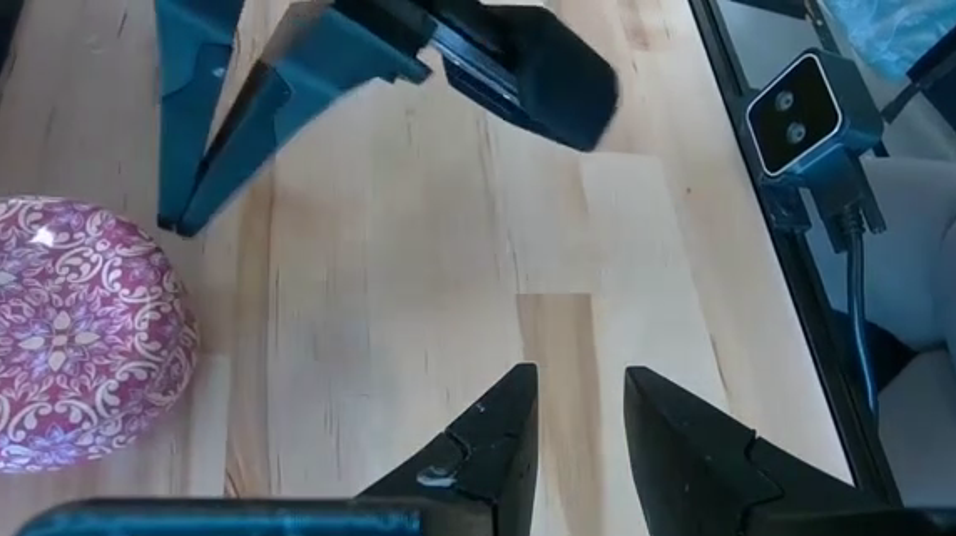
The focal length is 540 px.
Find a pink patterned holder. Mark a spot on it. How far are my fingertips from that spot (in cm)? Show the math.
Where the fingertips would meet: pixel (584, 400), depth ≈ 11.0 cm
Pink patterned holder: pixel (97, 339), depth ≈ 12.3 cm
Ahead = object depth - fingertip depth = 12.3 - 11.0 = 1.3 cm
Right of the fingertips ≈ -11.1 cm
Down from the fingertips ≈ -1.1 cm
Total distance = √(ahead² + right² + down²) = √(1.3² + (-11.1)² + (-1.1)²) = 11.2 cm
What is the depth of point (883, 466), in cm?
22.8
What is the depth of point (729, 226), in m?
0.26
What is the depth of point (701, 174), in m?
0.27
